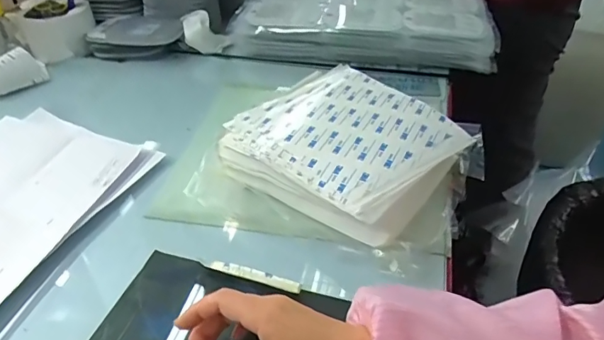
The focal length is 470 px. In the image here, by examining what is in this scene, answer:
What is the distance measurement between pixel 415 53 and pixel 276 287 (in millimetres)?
477

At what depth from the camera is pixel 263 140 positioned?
507mm

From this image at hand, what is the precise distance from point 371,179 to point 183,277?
0.660 ft

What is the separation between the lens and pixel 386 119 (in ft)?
1.732

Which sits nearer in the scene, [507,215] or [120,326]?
[120,326]

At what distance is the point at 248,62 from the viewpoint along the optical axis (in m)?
0.811

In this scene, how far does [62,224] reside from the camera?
0.492m

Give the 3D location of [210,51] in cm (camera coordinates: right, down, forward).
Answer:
(-15.9, -20.6, 81.8)

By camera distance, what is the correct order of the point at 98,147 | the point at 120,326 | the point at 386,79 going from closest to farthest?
1. the point at 120,326
2. the point at 98,147
3. the point at 386,79

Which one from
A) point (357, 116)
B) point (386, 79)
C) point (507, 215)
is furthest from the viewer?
point (507, 215)

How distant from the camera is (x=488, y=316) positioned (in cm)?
35.2

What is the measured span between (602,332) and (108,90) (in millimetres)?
779

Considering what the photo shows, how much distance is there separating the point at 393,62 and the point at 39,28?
22.63 inches

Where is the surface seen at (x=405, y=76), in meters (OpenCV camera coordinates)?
(0.164, -0.149, 0.750)

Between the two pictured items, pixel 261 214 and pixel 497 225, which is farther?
pixel 497 225

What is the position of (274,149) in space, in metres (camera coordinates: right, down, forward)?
(-0.029, -0.022, 0.493)

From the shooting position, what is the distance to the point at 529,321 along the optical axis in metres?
0.350

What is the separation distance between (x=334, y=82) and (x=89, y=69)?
44.9 cm

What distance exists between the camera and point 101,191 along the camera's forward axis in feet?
1.754

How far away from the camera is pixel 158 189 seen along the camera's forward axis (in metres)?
0.518

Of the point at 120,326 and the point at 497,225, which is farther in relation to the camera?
the point at 497,225

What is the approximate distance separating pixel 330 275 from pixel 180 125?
53.0 centimetres

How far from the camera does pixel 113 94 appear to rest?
2.715 feet
